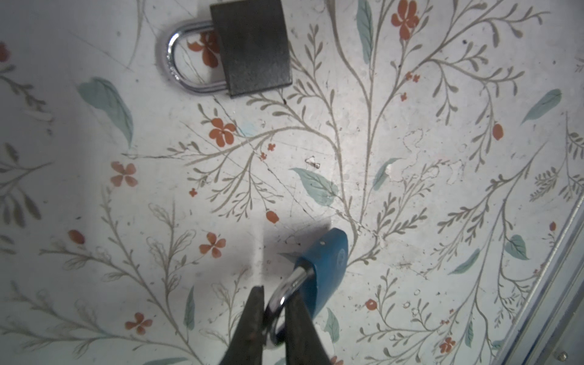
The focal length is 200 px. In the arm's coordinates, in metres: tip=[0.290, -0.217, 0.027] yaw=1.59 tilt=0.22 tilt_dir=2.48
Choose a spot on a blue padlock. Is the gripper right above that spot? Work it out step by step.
Blue padlock: at (325, 268)
Where the gripper would land: (265, 257)
Error right in the image ≈ 0.026 m
Error up in the image ≈ 0.008 m (measured in the arm's xy plane; from this camera angle, the point appears below the landing spot)
Image right, in the arm's axes = (cos(yaw), sin(yaw)) = (cos(1.59), sin(1.59)) = (-0.019, 1.000)
Image up, in the arm's axes = (-sin(yaw), cos(yaw)) = (-1.000, -0.019)
Move = error right × image right + error up × image up = 0.026 × (-0.019, 1.000) + 0.008 × (-1.000, -0.019) = (-0.008, 0.026) m
Target = tip + move = (0.290, -0.217) + (-0.008, 0.026) = (0.282, -0.191) m
Distance to move = √((-0.008)² + 0.026²) = 0.027 m
Lined up (within 0.02 m)? 0.027 ≥ 0.02, so no
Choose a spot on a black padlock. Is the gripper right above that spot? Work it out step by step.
Black padlock: at (252, 47)
Where the gripper would land: (265, 257)
Error right in the image ≈ -0.005 m
Error up in the image ≈ 0.100 m
Image right, in the arm's axes = (cos(yaw), sin(yaw)) = (cos(1.59), sin(1.59)) = (-0.019, 1.000)
Image up, in the arm's axes = (-sin(yaw), cos(yaw)) = (-1.000, -0.019)
Move = error right × image right + error up × image up = -0.005 × (-0.019, 1.000) + 0.100 × (-1.000, -0.019) = (-0.100, -0.007) m
Target = tip + move = (0.290, -0.217) + (-0.100, -0.007) = (0.190, -0.224) m
Distance to move = √((-0.100)² + (-0.007)²) = 0.100 m
Lined up (within 0.02 m)? 0.100 ≥ 0.02, so no
